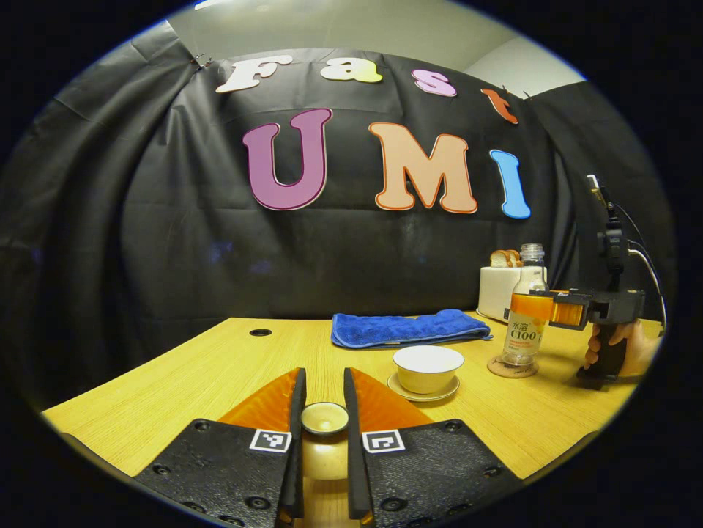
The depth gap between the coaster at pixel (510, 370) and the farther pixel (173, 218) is 24.6 cm.
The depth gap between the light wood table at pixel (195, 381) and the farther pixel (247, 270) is 38.1 cm.
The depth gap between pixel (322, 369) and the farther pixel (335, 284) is 31.2 cm.
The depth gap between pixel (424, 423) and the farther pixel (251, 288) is 53.2 cm.
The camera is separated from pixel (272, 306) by 62.4 cm.
